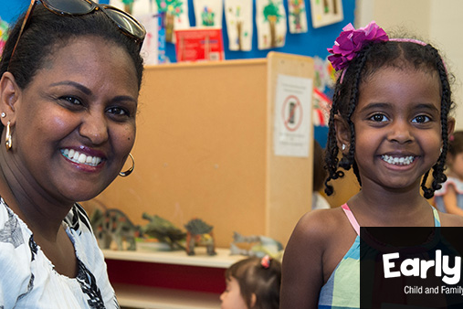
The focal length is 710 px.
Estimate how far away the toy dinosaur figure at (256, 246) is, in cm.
321.7
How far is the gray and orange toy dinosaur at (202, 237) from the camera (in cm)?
332.4
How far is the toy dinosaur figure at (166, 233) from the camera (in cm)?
341.4
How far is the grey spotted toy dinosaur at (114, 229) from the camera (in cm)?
352.9
